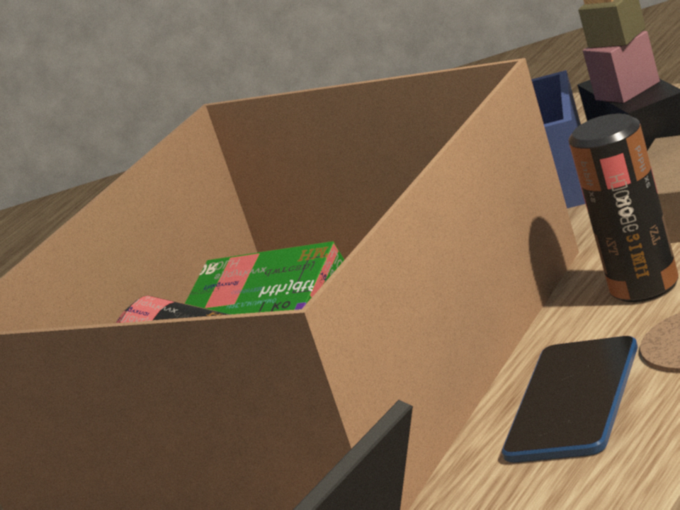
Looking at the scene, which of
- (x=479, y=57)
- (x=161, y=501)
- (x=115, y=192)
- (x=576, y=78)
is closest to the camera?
(x=161, y=501)

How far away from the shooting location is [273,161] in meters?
1.553

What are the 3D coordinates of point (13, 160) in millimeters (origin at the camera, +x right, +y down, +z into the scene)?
(-768, -223, 4300)

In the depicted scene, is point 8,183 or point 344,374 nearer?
point 344,374

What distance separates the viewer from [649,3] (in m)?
4.256

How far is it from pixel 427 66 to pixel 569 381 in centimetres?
306.0

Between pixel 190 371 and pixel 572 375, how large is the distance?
0.919ft

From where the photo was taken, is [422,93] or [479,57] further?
[479,57]

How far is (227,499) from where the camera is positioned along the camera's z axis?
1.199 m

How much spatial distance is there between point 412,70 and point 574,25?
0.391 meters

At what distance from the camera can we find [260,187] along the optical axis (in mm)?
1572

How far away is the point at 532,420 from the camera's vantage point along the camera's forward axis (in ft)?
4.039

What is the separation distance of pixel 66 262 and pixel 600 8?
1.620ft

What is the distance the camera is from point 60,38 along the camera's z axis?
4199 mm

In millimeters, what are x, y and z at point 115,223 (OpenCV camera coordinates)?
(-176, -25, 1432)

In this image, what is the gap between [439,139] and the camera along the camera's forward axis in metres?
1.473

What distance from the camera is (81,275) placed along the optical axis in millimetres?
1389
